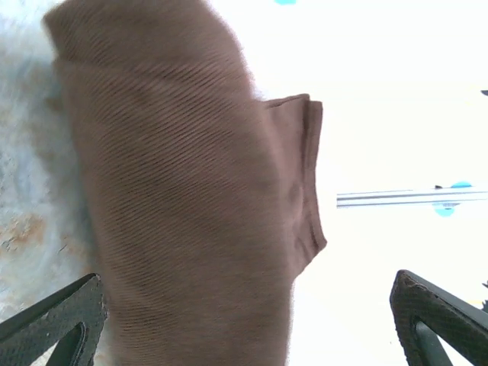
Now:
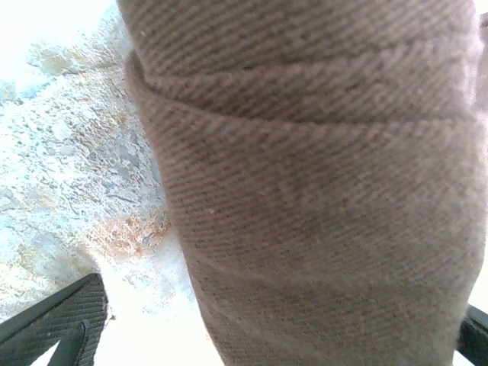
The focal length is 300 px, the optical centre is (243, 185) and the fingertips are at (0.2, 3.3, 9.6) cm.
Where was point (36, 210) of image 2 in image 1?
out of view
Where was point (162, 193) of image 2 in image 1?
[26, 202]
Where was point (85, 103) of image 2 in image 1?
out of view
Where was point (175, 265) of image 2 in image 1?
[36, 271]
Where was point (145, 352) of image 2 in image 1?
out of view
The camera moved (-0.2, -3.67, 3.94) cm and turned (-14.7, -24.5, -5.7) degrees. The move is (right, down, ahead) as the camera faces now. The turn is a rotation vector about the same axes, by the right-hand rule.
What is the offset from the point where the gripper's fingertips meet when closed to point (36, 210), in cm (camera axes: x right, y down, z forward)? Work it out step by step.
In image 1: out of view, so can't triangulate
Estimated depth ≈ 8.3 cm
Right of the camera = (x - centre x) · depth / focal length = (36 - 243) · 8.3 / 300 = -5.7 cm
Down from the camera = (y - centre y) · depth / focal length = (210 - 185) · 8.3 / 300 = 0.7 cm
From the fingertips = (right, down, depth) - fingertips = (-5.7, 0.7, 8.3) - (0.2, 3.3, 9.6) = (-5.9, -2.6, -1.3) cm
Between the fingers? no
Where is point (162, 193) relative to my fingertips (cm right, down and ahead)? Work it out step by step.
In image 1: (26, 202)
Lens distortion: small
Corrected for the turn = (26, 202) rotated by (14.7, 24.5, 5.7) degrees = (183, 114)
Disparity in y = 114 - 193 = -79 px
Pixels from centre = 114 - 185 = -71 px
Depth = (focal length · move down - pixels from centre · move ahead) / disparity = (300 · (-3.67) - (-71) · 3.94) / (-79) = (-1101 - (-279.74)) / (-79) = -821.26 / (-79) = 10.4 cm
Right of the camera = (x - centre x) · depth / focal length = (162 - 243) · 10.4 / 300 = -2.8 cm
Down from the camera = (y - centre y) · depth / focal length = (193 - 185) · 10.4 / 300 = 0.3 cm
From the fingertips = (right, down, depth) - fingertips = (-2.8, 0.3, 10.4) - (0.2, 3.3, 9.6) = (-3.0, -3.0, 0.8) cm
Between the fingers? no
